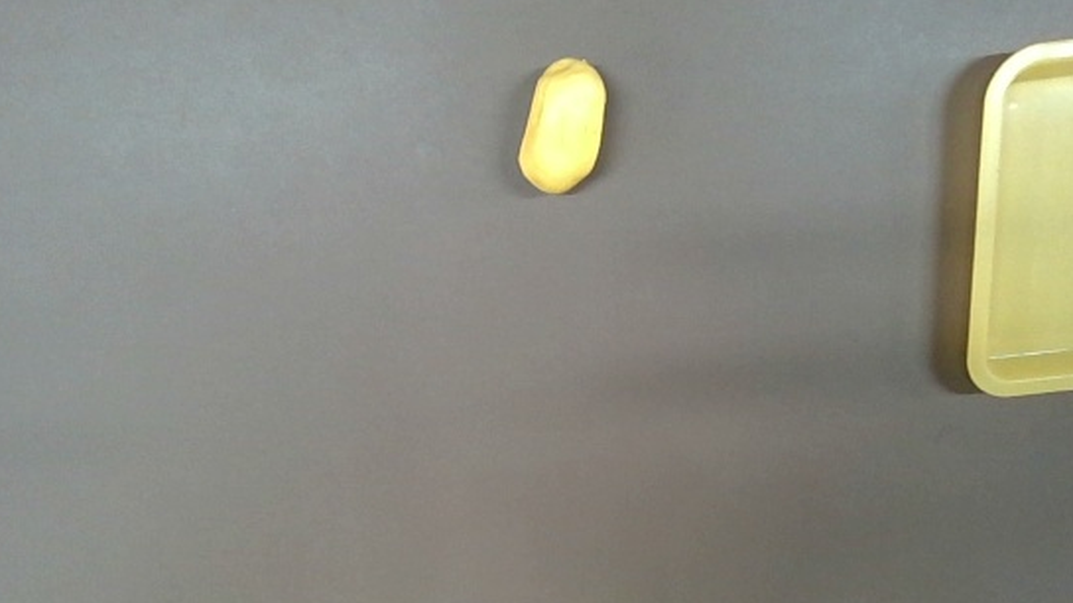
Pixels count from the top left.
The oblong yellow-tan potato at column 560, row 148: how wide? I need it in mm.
about 52mm

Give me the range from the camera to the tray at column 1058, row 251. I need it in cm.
about 58.6cm

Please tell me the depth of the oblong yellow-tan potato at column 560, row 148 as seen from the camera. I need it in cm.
about 53.3cm

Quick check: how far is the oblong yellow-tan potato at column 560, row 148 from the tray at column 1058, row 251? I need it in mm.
about 397mm

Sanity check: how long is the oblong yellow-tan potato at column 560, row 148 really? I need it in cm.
about 9.1cm

